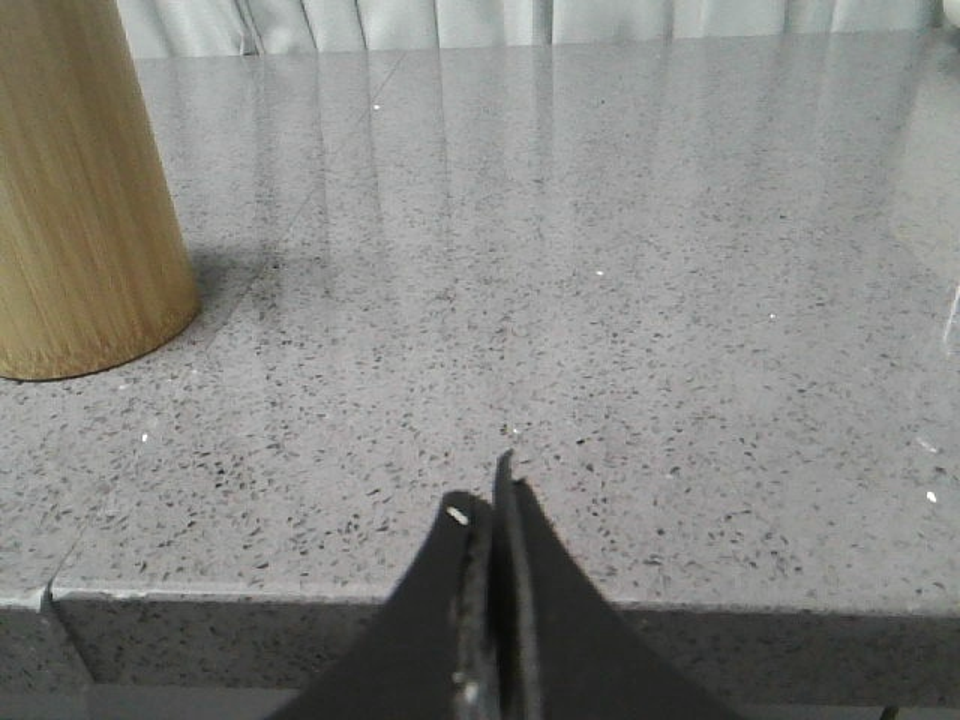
The bamboo cylinder at pixel (98, 285) is the target. How far do I shift sideways and vertically to align? -> 131 millimetres left / 1 millimetre up.
How far does the arm still need to advance before the fingertips are even with the bamboo cylinder at pixel (98, 285)? -> 143 millimetres.
